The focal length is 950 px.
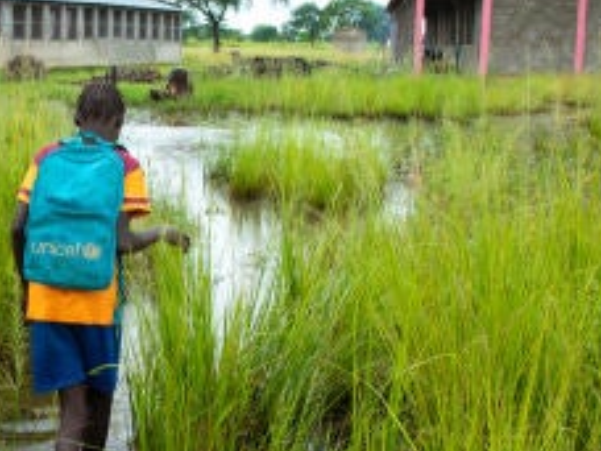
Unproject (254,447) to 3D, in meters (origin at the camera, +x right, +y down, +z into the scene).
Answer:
(-0.15, 0.72, 3.12)

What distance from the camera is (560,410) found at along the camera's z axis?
2497 millimetres

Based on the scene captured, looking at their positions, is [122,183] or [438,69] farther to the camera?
[438,69]

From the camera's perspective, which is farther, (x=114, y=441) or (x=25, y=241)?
(x=114, y=441)

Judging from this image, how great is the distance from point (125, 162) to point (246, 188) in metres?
5.89

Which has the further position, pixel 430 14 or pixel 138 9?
pixel 138 9

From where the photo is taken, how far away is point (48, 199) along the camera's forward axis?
282cm

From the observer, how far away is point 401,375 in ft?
8.77

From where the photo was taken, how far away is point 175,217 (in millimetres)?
6259

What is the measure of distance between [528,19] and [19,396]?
24977mm

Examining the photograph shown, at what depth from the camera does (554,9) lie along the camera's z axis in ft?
89.0

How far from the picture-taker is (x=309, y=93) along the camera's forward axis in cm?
1605

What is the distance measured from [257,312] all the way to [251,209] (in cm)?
445

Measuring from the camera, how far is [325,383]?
3529 millimetres

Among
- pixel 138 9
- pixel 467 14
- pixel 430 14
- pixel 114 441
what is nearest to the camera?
pixel 114 441

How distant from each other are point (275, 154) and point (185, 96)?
9.49 meters

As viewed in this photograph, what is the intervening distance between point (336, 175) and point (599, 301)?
4977 mm

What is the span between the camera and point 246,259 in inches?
247

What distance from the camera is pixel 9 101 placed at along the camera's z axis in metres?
7.05

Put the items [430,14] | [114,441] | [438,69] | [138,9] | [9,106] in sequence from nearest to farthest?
[114,441]
[9,106]
[438,69]
[430,14]
[138,9]

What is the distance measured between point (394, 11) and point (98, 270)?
133ft

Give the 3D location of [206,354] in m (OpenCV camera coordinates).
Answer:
(-0.30, 0.41, 3.03)

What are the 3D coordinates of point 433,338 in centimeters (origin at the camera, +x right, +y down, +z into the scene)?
(39, 35, 309)
